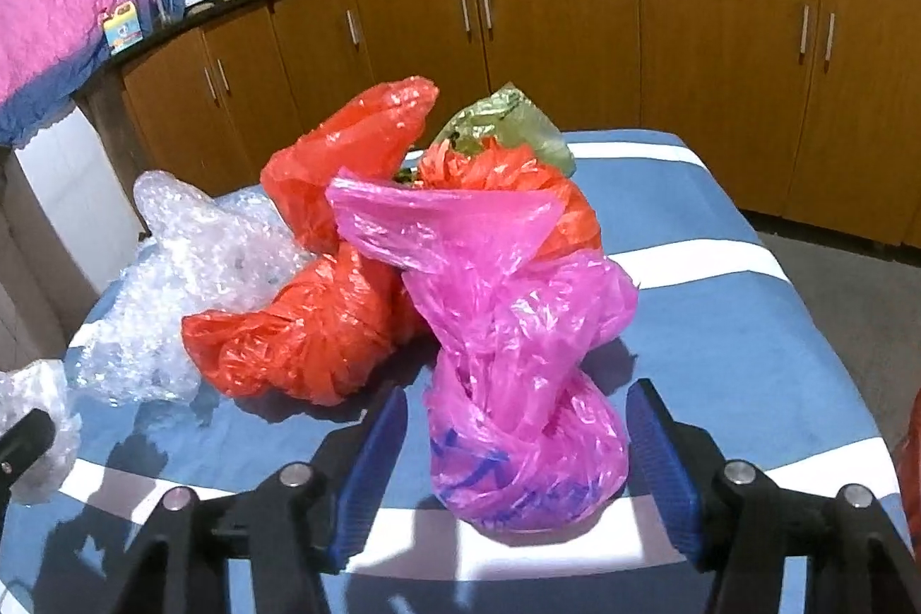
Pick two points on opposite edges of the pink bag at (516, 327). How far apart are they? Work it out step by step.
True span ≈ 7.0 cm
Opposite edges: (437, 356), (634, 285)
Span in pixels = sqrt((634 - 437)^2 + (356 - 285)^2) = 209 px
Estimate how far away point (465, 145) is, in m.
0.25
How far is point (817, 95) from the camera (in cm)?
70.2
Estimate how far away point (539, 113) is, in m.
0.25
